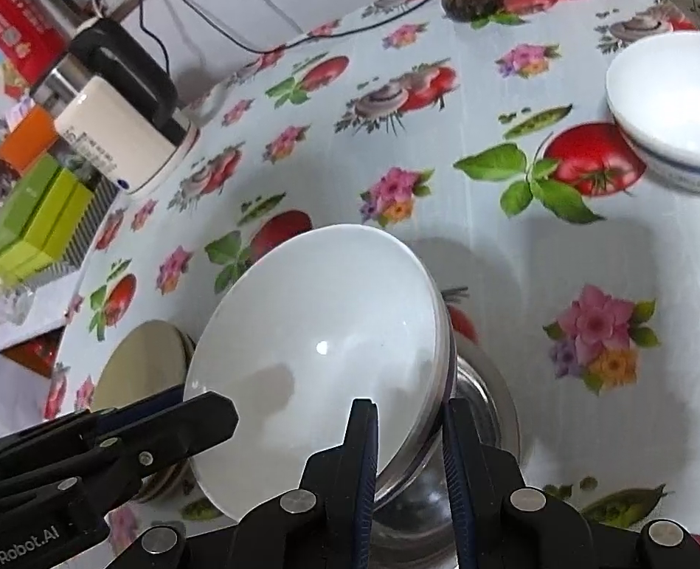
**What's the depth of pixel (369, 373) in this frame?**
Somewhere near 6.8 inches.

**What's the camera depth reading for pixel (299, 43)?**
It's 23.2 inches away.

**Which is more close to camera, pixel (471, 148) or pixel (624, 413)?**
That's pixel (624, 413).

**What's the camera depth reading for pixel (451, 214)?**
Around 11.2 inches.

